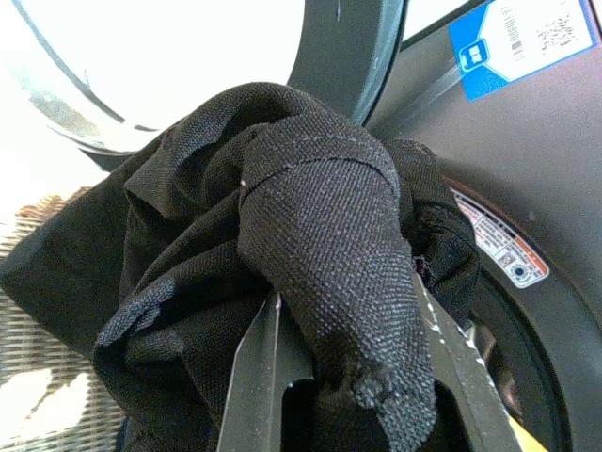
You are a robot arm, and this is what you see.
Would you say the spot at (585, 256) is behind the spot at (451, 181), depth-wise, from the camera's view?
[A] Yes
[B] No
=> [B] No
Tell me the distance from the viewpoint to the spot at (416, 125).
[A] 10in
[B] 2in
[C] 5in
=> [A] 10in
Is the spot at (578, 220) nearer the camera than the spot at (462, 173), or is it the reverse?
[A] the spot at (462, 173)
[B] the spot at (578, 220)
=> [B] the spot at (578, 220)
How far from the camera would you say the spot at (549, 73) is?
[A] 8in
[B] 3in
[C] 5in
=> [A] 8in
quick q: the spot at (591, 411) under 3.3in from the cam?
[A] No
[B] Yes
=> [A] No
